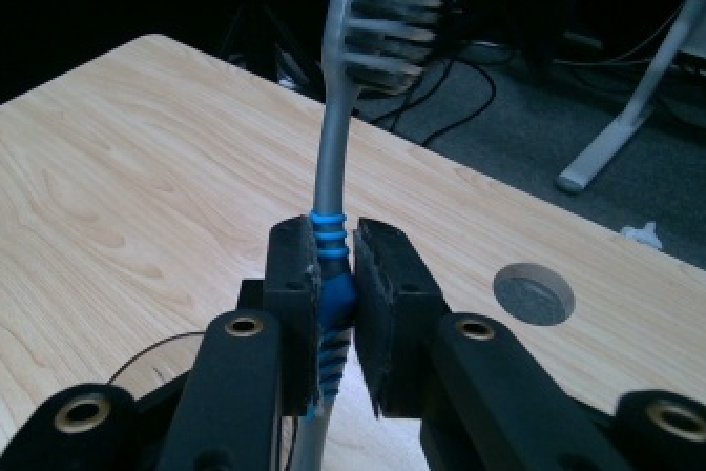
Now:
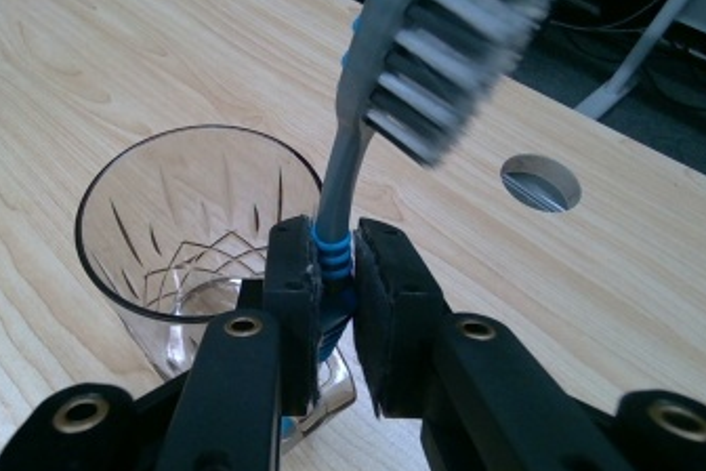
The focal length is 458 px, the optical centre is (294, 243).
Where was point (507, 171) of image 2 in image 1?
[500, 280]
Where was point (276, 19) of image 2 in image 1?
[271, 142]
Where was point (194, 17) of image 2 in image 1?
[197, 148]
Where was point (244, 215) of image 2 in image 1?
hidden
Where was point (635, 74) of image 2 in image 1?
[648, 104]
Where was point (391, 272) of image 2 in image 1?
on the gripper
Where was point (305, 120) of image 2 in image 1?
hidden
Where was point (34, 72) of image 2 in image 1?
[57, 221]
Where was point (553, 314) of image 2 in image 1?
hidden
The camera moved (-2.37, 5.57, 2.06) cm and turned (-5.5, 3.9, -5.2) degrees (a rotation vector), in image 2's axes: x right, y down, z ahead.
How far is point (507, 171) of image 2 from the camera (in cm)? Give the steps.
Same point in image 1: (500, 280)
Lens distortion: small
Corrected for the turn = (500, 280) rotated by (5.5, -3.9, 5.2) degrees = (461, 252)
Shift in y = 252 - 171 = 81 px
Pixels from centre = 252 - 243 = 9 px
Depth = (focal length · move down - pixels from centre · move ahead) / shift = (458 · 5.57 - 9 · 2.06) / 81 = (2551.06 - 18.54) / 81 = 2532.52 / 81 = 31.3 cm
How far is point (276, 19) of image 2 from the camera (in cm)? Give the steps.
Same point in image 1: (271, 142)
Lens distortion: small
Corrected for the turn = (271, 142) rotated by (5.5, -3.9, 5.2) degrees = (250, 91)
Shift in y = 91 - 19 = 72 px
Pixels from centre = 91 - 243 = -152 px
Depth = (focal length · move down - pixels from centre · move ahead) / shift = (458 · 5.57 - (-152) · 2.06) / 72 = (2551.06 - (-313.12)) / 72 = 2864.18 / 72 = 39.8 cm
